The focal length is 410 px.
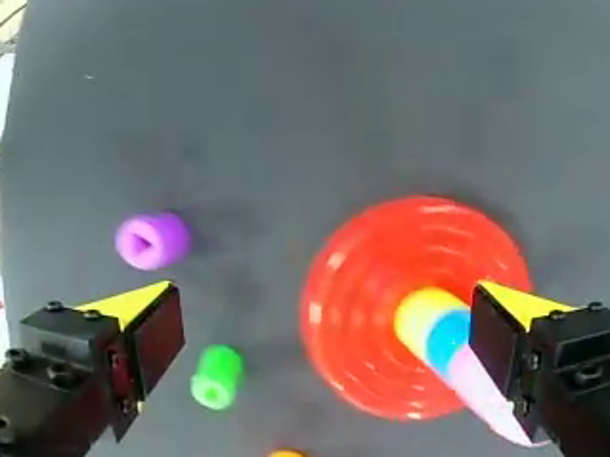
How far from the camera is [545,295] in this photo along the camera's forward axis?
0.294 m

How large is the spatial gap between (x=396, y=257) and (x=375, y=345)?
2.49 inches

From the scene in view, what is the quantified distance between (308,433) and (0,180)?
331 millimetres

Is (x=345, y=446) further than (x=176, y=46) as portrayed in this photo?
Yes

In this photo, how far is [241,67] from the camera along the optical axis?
277mm

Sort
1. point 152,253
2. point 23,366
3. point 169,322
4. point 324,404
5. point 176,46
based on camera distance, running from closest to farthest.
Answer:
1. point 23,366
2. point 169,322
3. point 152,253
4. point 176,46
5. point 324,404

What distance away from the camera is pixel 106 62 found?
0.275m

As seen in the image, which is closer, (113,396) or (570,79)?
(113,396)

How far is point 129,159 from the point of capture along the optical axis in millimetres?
281

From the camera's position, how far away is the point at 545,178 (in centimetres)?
28.6

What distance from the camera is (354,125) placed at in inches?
11.08

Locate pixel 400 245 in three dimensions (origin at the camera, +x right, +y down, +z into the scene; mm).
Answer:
(63, 13, 267)

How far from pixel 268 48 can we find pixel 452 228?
0.186 metres

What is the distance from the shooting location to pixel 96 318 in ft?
0.265

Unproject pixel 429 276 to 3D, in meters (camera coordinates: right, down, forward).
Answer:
(0.084, 0.035, 0.268)

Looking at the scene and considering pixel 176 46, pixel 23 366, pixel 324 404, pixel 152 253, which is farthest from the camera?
pixel 324 404

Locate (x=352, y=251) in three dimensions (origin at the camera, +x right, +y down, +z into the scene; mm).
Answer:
(31, 15, 267)

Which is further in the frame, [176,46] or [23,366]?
[176,46]

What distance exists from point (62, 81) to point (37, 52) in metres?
0.045

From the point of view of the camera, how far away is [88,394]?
0.217 feet

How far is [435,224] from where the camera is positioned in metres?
0.267

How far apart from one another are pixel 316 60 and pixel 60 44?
22.2 centimetres

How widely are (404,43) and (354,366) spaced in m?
0.240
